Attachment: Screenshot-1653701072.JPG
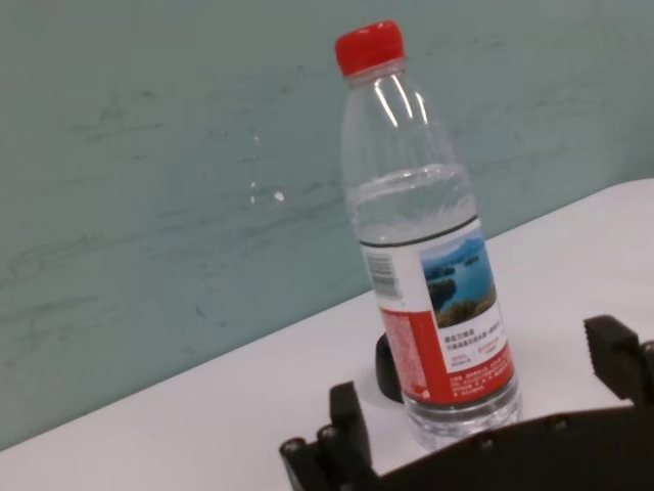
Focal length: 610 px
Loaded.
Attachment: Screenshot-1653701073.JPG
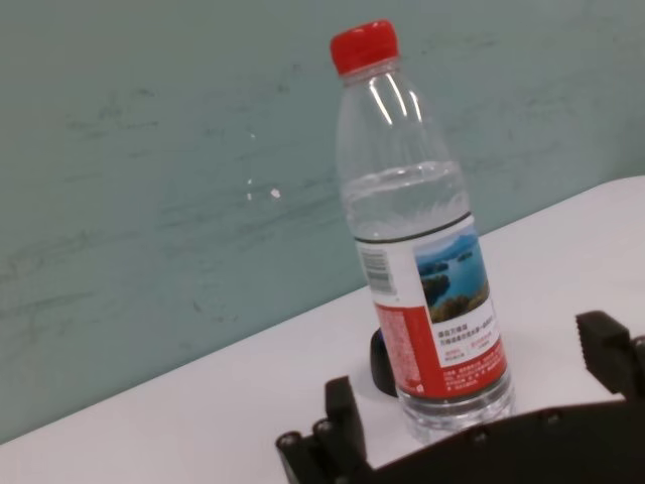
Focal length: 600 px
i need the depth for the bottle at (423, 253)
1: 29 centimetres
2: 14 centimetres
1
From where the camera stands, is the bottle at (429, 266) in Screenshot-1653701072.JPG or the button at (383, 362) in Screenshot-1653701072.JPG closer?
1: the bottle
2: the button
1
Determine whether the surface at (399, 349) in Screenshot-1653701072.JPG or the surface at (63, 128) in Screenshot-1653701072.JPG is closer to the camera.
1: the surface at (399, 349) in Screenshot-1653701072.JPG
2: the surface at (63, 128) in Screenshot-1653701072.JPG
1
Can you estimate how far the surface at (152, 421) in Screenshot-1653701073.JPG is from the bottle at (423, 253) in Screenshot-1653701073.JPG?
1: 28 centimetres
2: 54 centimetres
1
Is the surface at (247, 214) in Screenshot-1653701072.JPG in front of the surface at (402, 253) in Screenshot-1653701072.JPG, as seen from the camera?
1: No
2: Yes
1
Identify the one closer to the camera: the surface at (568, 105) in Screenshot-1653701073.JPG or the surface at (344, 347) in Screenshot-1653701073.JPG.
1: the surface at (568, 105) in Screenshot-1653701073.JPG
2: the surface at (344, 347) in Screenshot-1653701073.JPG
2
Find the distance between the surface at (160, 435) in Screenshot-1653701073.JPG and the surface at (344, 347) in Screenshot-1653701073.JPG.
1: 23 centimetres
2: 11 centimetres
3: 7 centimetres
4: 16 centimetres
4
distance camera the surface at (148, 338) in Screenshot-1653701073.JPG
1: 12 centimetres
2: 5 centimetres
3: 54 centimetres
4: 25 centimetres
3
